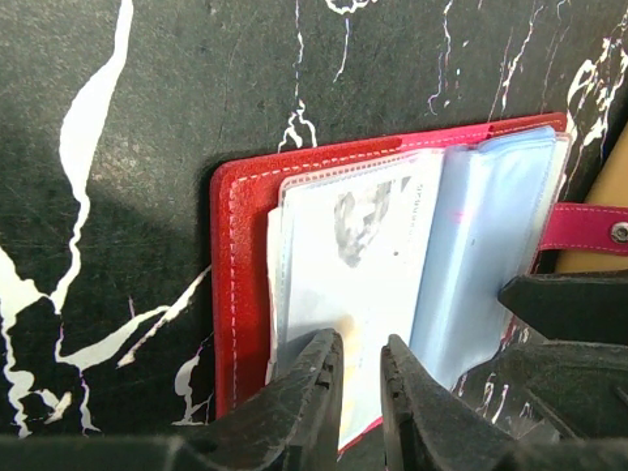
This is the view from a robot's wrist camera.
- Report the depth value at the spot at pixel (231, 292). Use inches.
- 4.9 inches.
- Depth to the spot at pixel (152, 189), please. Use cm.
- 10.7 centimetres.
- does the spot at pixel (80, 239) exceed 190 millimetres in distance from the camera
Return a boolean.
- False
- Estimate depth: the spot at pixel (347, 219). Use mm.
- 138 millimetres.
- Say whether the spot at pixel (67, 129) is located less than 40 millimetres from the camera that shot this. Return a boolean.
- False
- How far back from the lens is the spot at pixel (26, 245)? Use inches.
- 3.8 inches.
